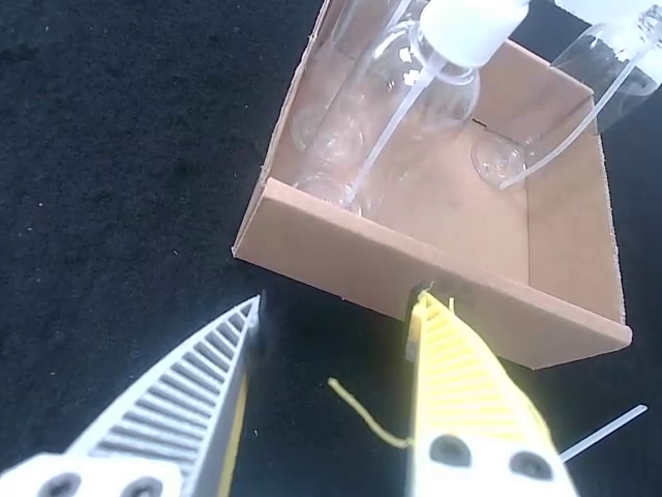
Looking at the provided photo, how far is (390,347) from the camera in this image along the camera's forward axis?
202 mm

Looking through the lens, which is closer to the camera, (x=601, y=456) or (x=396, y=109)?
(x=396, y=109)

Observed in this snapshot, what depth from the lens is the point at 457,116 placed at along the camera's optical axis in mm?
149

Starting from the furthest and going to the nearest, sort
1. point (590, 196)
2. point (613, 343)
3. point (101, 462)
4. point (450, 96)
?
point (590, 196)
point (613, 343)
point (450, 96)
point (101, 462)

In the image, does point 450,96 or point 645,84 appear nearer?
point 450,96

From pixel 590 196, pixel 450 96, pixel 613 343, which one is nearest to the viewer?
pixel 450 96

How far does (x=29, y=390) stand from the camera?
0.148 m

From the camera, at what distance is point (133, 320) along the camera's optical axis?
0.553 ft

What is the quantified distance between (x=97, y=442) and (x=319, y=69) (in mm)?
222

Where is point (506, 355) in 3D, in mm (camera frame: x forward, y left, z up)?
(216, -86, -52)

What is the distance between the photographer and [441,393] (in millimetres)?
97

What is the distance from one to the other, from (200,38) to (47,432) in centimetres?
18.6

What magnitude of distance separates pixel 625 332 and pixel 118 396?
18.7cm

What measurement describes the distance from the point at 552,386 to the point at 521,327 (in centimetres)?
5.6

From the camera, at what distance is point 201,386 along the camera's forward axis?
0.093 meters

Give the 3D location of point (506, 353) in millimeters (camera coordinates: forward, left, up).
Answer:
(214, -85, -50)

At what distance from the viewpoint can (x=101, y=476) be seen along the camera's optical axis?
0.067 metres

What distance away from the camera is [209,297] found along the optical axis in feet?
0.598

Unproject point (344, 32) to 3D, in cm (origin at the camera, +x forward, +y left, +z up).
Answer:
(24.7, -1.3, 11.0)

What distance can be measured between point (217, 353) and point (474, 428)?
0.178 feet

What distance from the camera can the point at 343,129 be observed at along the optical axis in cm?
18.2

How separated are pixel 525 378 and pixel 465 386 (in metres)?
0.143
